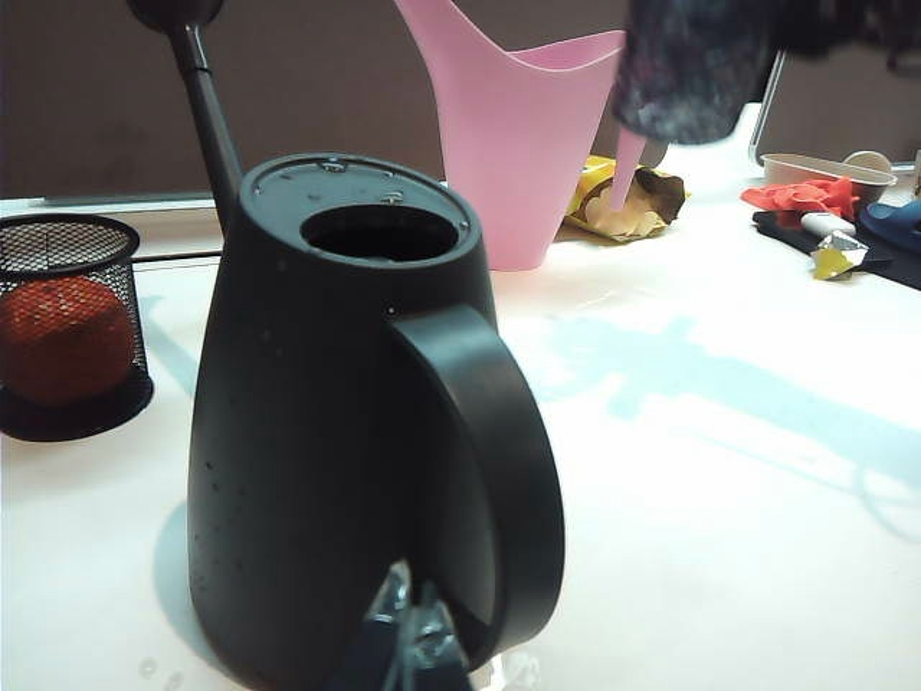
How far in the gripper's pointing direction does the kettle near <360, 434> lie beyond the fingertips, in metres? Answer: About 0.092 metres
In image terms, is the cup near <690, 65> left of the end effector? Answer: No
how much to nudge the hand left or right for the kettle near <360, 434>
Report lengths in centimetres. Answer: 2.5 centimetres left
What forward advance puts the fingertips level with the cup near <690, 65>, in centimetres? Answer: About 28.5 centimetres
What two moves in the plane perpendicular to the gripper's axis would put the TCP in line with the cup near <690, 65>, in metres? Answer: 0.113 metres right / 0.044 metres up
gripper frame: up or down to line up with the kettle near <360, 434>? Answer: Down
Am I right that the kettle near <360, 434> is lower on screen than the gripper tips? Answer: No
